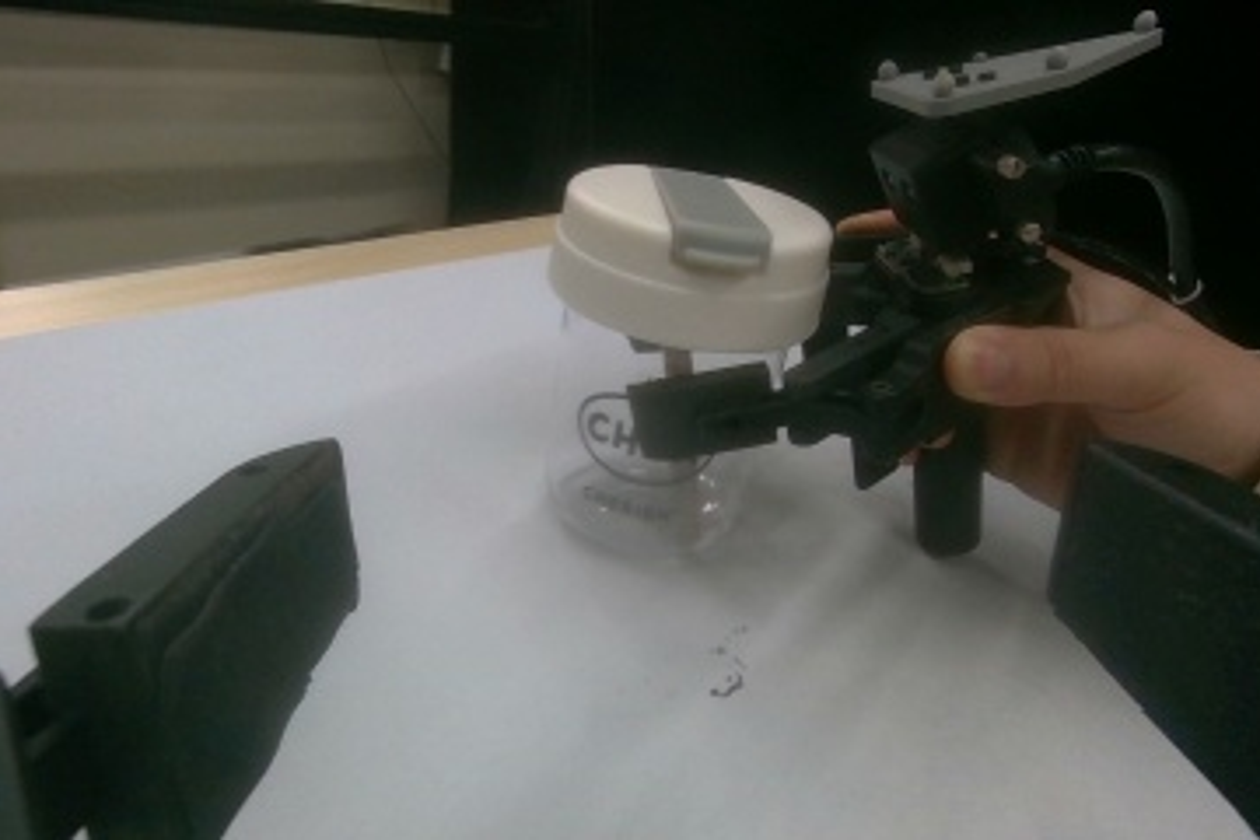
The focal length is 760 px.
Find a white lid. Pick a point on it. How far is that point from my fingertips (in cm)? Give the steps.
Where the fingertips would meet: at (691, 470), depth ≈ 11.4 cm
White lid: at (694, 274), depth ≈ 19.6 cm
Forward = object depth − fingertip depth = 19.6 − 11.4 = 8.2 cm
Right of the fingertips ≈ 0.8 cm
Down from the fingertips ≈ -4.5 cm
Distance = √(forward² + right² + down²) = √(8.2² + 0.8² + (-4.5)²) = 9.4 cm
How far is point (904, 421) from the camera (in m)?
0.19
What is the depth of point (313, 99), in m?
1.56
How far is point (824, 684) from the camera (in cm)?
22.6
